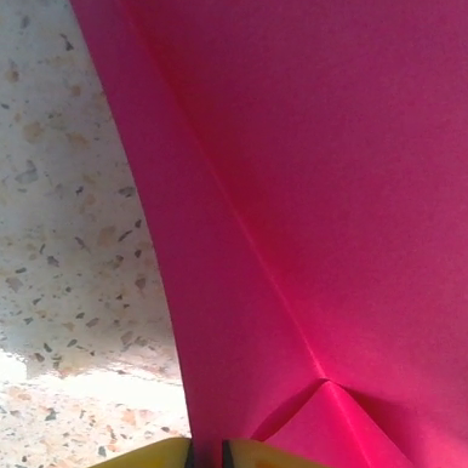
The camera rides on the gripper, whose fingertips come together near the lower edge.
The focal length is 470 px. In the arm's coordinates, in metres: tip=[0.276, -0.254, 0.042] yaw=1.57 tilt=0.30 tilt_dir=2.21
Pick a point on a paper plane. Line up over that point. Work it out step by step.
Paper plane: pixel (337, 178)
Going straight down, the gripper lands at: (204, 445)
Gap right in the image ≈ 0.036 m
Gap up in the image ≈ 0.052 m
Image right, in the arm's axes = (cos(yaw), sin(yaw)) = (cos(1.57), sin(1.57)) = (0.001, 1.000)
Image up, in the arm's axes = (-sin(yaw), cos(yaw)) = (-1.000, 0.001)
Move = gap right × image right + gap up × image up = 0.036 × (0.001, 1.000) + 0.052 × (-1.000, 0.001) = (-0.052, 0.036) m
Goal = tip + move = (0.276, -0.254) + (-0.052, 0.036) = (0.224, -0.218) m
Distance to move = √((-0.052)² + 0.036²) = 0.063 m
Lined up before moving (within 0.02 m)? 0.063 ≥ 0.02, so no
